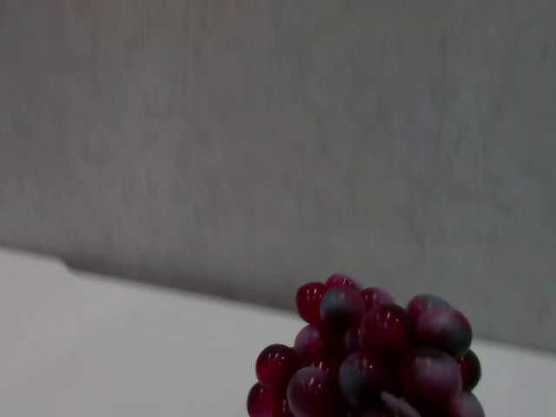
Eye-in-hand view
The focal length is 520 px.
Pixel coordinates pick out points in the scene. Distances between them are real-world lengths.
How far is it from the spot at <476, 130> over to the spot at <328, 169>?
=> ~5.5 inches.
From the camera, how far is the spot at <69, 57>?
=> ~23.0 inches.
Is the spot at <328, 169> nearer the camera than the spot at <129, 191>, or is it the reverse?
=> The spot at <328, 169>.
